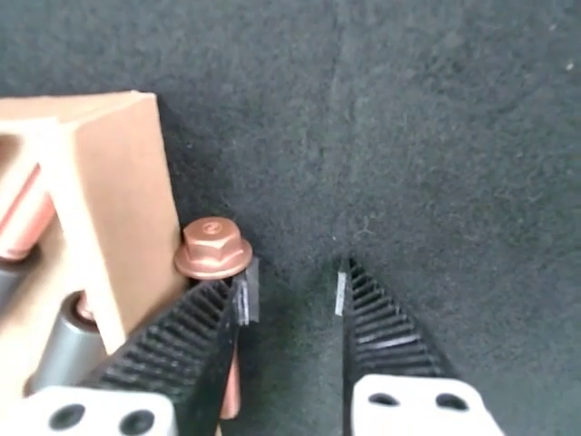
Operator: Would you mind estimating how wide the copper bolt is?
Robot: 21mm.
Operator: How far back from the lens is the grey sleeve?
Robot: 125mm.
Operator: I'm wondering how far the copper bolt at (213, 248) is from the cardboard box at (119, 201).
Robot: 29mm.
